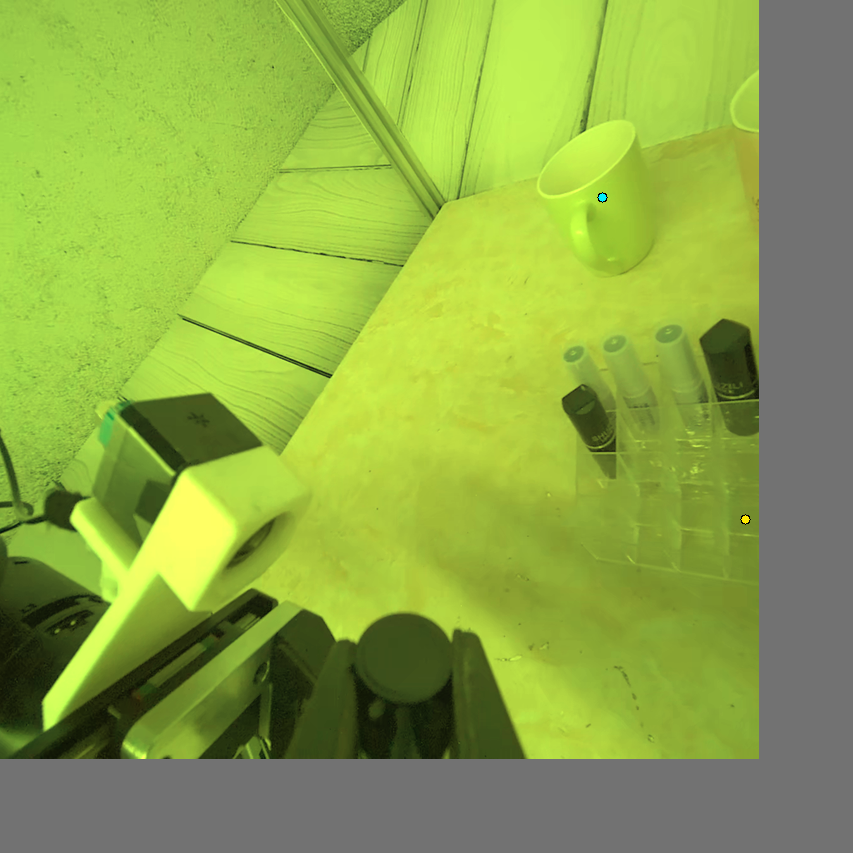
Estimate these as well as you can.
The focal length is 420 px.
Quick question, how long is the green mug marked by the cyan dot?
4.8 inches
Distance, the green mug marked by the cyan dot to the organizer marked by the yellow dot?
9.5 inches
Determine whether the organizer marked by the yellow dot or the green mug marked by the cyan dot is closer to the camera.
the organizer
